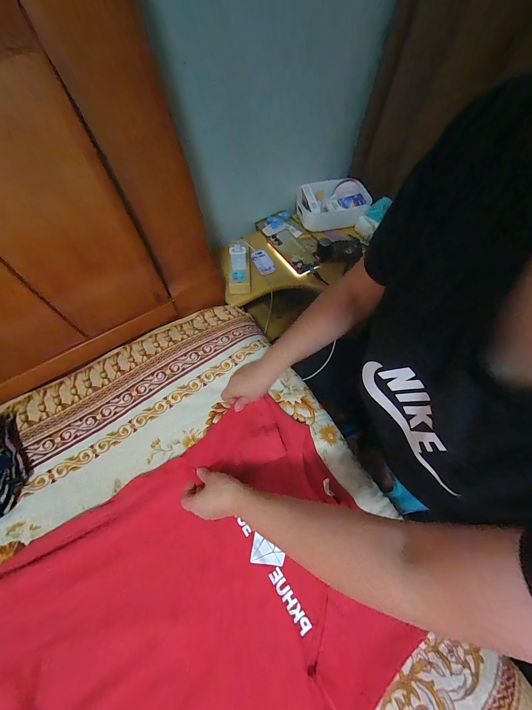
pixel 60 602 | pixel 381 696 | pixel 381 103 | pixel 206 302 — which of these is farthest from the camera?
pixel 381 103

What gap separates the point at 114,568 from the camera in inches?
15.29

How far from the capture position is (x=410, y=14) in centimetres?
56.3

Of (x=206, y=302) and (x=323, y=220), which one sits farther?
(x=323, y=220)

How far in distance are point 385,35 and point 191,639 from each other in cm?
124.6

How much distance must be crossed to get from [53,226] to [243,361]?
36.1 cm

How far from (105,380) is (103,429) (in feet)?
0.312

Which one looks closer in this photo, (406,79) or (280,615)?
(280,615)

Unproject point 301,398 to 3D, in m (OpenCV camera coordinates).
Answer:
(0.071, 0.087, 0.511)

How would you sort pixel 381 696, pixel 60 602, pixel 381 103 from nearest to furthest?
pixel 381 696, pixel 60 602, pixel 381 103

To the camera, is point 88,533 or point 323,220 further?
point 323,220

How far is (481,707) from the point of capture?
326 millimetres

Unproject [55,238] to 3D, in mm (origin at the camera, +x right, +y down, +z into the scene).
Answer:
(-309, -171, 375)

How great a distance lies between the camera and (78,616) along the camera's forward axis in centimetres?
36.1

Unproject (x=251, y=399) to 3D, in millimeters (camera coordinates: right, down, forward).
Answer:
(-27, 80, 466)

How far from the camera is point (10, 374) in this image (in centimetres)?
45.8

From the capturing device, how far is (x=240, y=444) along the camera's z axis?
46.2 centimetres

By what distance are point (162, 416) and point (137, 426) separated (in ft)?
0.160

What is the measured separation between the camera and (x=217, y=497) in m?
0.369

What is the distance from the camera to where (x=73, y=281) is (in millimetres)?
429

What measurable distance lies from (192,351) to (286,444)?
263mm

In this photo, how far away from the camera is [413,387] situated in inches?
10.36

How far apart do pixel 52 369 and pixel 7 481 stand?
0.195m
